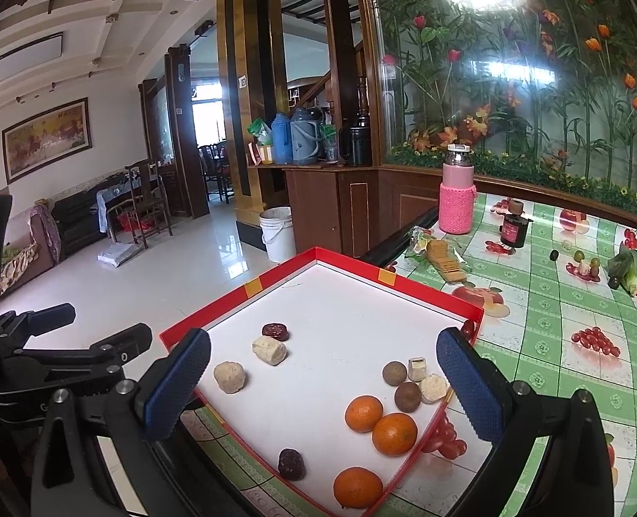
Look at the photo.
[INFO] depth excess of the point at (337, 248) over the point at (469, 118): 2.1 ft
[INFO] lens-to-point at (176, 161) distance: 10.4 ft
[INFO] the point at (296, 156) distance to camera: 5.2 ft
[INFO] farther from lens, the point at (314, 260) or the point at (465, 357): the point at (314, 260)
